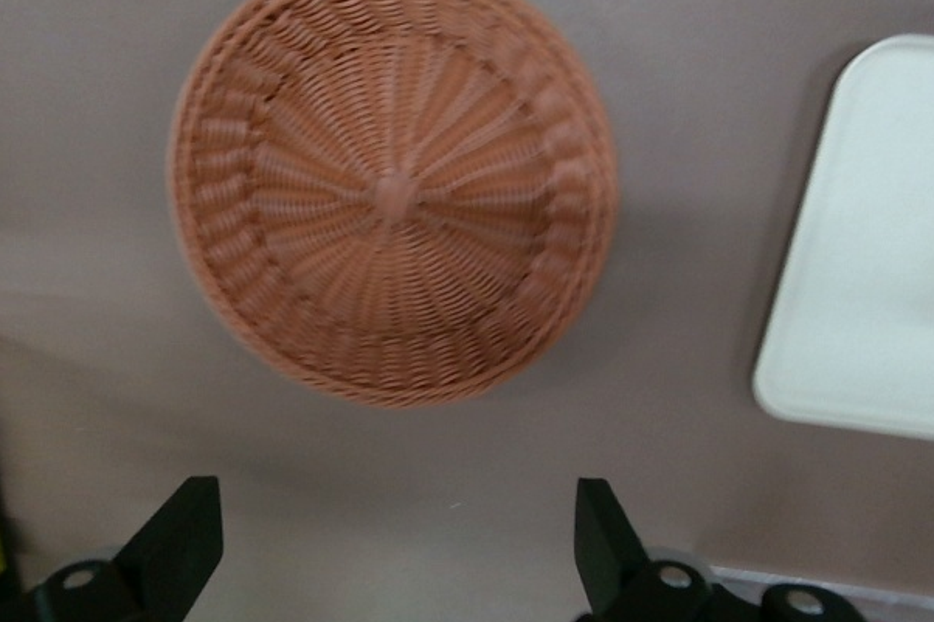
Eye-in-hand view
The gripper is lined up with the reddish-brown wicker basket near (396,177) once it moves 23 mm left and 89 mm up.
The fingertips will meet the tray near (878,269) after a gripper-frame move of 311 mm right, 27 mm up and 256 mm forward.
